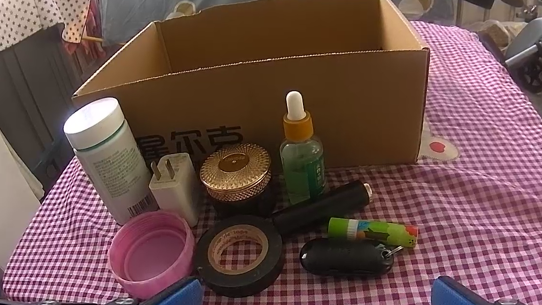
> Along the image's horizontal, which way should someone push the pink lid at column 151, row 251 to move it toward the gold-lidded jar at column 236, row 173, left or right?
right
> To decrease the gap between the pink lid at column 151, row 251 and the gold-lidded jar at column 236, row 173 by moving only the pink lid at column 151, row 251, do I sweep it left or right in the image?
right
